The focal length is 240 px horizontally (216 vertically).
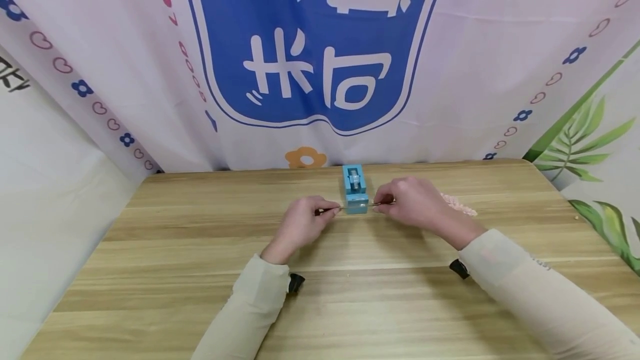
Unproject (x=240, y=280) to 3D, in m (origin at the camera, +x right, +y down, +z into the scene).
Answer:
(-0.119, 0.152, 0.329)

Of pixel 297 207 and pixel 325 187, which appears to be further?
pixel 325 187

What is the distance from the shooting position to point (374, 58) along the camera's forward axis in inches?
15.57

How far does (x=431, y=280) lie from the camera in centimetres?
42.3

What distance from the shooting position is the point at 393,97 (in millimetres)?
489

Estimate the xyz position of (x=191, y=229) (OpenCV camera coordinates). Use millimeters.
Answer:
(-285, 113, 502)

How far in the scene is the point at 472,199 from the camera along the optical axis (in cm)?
55.3

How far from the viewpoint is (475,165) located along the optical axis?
624 mm

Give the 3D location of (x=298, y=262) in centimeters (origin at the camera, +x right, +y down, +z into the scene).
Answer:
(-5.4, 17.1, 45.2)

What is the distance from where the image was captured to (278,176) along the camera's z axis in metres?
0.610

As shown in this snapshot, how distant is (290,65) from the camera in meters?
0.425

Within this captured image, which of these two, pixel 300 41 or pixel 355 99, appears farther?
pixel 355 99

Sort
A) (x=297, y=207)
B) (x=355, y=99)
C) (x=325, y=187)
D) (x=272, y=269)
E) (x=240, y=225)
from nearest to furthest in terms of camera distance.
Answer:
(x=272, y=269) → (x=297, y=207) → (x=355, y=99) → (x=240, y=225) → (x=325, y=187)

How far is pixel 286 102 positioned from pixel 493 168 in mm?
536

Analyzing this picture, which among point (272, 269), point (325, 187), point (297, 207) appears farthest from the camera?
point (325, 187)

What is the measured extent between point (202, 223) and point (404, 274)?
16.60 inches

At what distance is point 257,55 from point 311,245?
1.264ft

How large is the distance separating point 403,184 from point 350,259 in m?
0.188

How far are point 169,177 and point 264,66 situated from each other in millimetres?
427

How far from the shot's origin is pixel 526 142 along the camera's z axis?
0.592m

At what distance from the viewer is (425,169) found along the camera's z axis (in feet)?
2.046

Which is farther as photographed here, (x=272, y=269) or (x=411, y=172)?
(x=411, y=172)

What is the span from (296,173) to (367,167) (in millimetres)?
186
